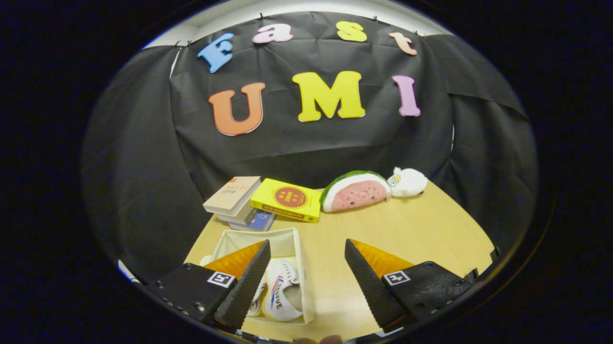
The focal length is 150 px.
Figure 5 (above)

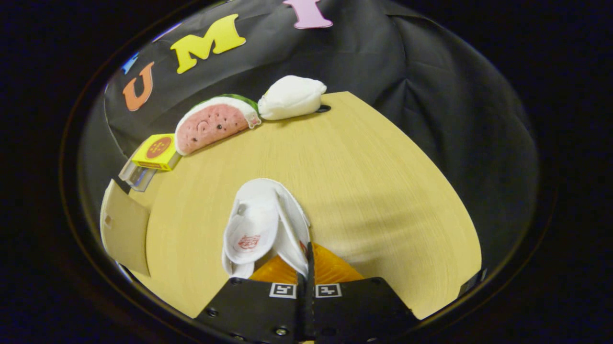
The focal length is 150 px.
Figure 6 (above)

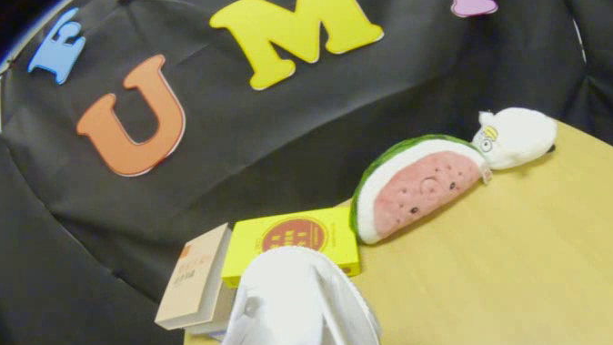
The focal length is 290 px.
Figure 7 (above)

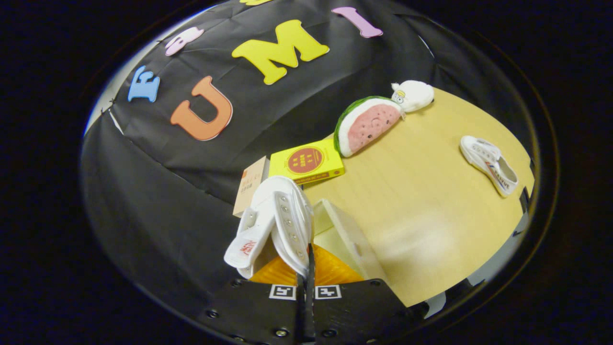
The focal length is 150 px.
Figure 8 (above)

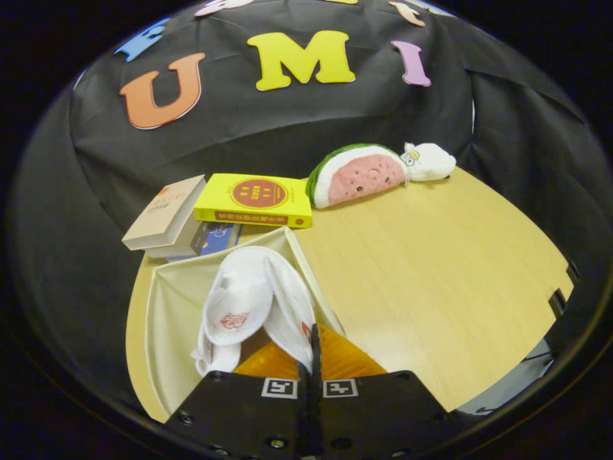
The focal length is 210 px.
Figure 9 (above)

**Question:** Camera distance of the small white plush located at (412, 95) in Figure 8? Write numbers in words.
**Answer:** forty centimetres

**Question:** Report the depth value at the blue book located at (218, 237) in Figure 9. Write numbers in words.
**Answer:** forty-three centimetres

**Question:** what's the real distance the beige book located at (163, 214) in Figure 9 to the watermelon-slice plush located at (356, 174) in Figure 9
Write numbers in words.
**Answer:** forty-eight centimetres

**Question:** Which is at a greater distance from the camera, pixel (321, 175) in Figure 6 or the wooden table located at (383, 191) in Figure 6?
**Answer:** pixel (321, 175) in Figure 6

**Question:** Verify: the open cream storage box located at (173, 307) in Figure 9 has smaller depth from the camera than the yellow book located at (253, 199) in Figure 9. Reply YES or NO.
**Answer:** YES

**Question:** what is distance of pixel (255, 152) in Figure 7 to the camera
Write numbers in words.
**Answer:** seventy-four centimetres

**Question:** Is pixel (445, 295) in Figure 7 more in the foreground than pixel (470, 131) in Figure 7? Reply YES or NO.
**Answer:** YES

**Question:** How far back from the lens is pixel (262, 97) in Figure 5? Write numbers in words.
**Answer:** sixty-six centimetres

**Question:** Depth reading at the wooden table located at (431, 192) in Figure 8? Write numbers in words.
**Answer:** thirty-one centimetres

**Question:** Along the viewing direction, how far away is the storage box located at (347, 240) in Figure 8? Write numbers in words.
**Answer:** twenty-one centimetres

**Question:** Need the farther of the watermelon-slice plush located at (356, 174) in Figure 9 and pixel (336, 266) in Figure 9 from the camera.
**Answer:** the watermelon-slice plush located at (356, 174) in Figure 9

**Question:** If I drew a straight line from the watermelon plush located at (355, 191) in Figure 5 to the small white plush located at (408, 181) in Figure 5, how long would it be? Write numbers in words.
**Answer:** twenty-six centimetres

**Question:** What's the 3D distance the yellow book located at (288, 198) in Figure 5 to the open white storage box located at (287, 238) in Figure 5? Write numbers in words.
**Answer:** twenty-six centimetres

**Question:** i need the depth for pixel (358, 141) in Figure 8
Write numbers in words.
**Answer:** forty-seven centimetres

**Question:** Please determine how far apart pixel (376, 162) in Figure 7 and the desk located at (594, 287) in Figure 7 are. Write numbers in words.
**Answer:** forty-four centimetres

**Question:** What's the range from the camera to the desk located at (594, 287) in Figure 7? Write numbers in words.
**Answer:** twenty-two centimetres

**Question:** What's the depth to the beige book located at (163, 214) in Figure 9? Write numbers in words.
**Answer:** forty-one centimetres

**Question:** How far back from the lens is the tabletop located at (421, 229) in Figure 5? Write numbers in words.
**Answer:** forty centimetres

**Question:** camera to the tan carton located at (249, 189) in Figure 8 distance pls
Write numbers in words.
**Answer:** fifty-seven centimetres

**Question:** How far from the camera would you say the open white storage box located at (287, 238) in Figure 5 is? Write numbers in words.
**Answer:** thirty-two centimetres

